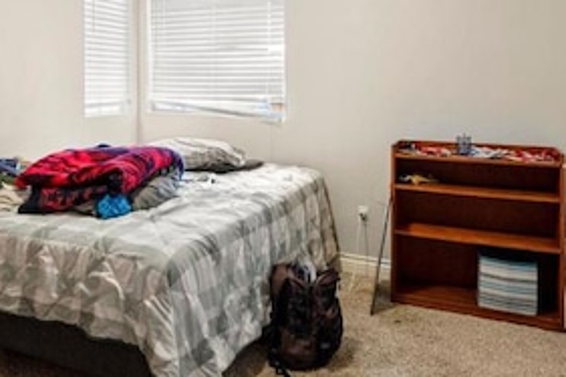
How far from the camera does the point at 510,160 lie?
321 centimetres

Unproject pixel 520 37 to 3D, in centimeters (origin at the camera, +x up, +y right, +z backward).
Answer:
(90, 136, -341)

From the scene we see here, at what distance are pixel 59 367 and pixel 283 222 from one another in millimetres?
1268

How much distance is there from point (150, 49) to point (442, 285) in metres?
2.63

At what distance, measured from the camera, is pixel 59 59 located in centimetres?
344

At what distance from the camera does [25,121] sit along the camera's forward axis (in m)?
3.24

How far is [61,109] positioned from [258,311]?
6.29ft

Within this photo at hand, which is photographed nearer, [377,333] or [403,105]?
[377,333]

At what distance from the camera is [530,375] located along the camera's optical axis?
2723 millimetres

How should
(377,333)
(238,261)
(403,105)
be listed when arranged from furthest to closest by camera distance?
(403,105) → (377,333) → (238,261)

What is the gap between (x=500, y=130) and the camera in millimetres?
3545

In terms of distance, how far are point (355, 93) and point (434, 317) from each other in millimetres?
1416

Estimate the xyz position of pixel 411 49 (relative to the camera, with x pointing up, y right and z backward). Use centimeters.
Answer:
(90, 79, -360)

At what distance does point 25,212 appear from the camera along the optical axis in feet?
8.02

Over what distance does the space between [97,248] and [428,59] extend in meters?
2.41

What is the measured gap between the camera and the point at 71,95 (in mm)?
3590

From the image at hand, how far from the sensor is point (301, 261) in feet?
9.65

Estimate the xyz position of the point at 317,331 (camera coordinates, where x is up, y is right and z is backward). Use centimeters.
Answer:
(-61, 13, -265)

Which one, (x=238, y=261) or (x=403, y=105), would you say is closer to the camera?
(x=238, y=261)

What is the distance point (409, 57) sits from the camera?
3614 millimetres

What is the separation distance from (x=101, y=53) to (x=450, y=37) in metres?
2.36

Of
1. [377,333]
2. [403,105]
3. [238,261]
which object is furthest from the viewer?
[403,105]
